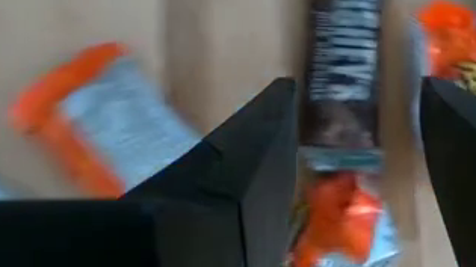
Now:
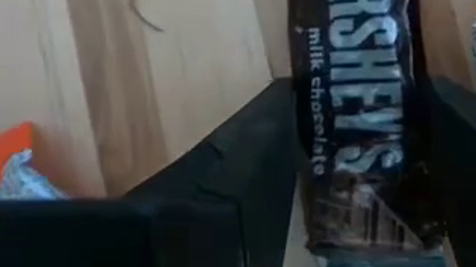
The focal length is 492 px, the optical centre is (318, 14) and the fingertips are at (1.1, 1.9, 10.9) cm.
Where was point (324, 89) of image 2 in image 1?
[325, 49]
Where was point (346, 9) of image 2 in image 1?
[347, 4]
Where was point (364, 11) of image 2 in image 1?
[355, 5]
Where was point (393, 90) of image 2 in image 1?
[368, 54]
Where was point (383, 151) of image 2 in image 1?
[358, 89]
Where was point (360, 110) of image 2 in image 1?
[347, 64]
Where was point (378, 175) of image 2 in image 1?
[353, 104]
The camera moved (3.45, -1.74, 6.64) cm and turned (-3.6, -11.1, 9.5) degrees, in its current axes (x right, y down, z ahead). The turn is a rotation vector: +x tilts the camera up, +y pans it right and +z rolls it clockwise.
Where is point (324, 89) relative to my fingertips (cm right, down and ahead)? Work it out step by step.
In image 1: (325, 49)
Lens distortion: small
Without the rotation = (325, 49) rotated by (3.6, 11.1, -9.5) degrees = (425, 9)
Parallax in x = 425 - 324 = 101 px
Pixels from centre = 425 - 318 = 107 px
Depth = (focal length * move right - pixels from centre * move ahead) / parallax = (492 * 3.45 - 107 * 6.64) / 101 = (1697.4 - 710.48) / 101 = 986.92 / 101 = 9.8 cm
Right of the camera = (x - centre x) * depth / focal length = (324 - 318) * 9.8 / 492 = 0.1 cm
Down from the camera = (y - centre y) * depth / focal length = (89 - 14) * 9.8 / 492 = 1.5 cm
From the fingertips = (right, down, depth) - fingertips = (0.1, 1.5, 9.8) - (1.1, 1.9, 10.9) = (-1.0, -0.4, -1.1) cm
Between the fingers? yes
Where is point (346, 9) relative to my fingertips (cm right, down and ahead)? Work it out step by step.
In image 1: (347, 4)
Lens distortion: small
Without the rotation = (347, 4) rotated by (3.6, 11.1, -9.5) degrees = (440, -41)
Parallax in x = 440 - 346 = 94 px
Pixels from centre = 440 - 318 = 122 px
Depth = (focal length * move right - pixels from centre * move ahead) / parallax = (492 * 3.45 - 122 * 6.64) / 94 = (1697.4 - 810.08) / 94 = 887.32 / 94 = 9.4 cm
Right of the camera = (x - centre x) * depth / focal length = (346 - 318) * 9.4 / 492 = 0.5 cm
Down from the camera = (y - centre y) * depth / focal length = (9 - 14) * 9.4 / 492 = -0.1 cm
From the fingertips = (right, down, depth) - fingertips = (0.5, -0.1, 9.4) - (1.1, 1.9, 10.9) = (-0.6, -2.0, -1.5) cm
Between the fingers? no
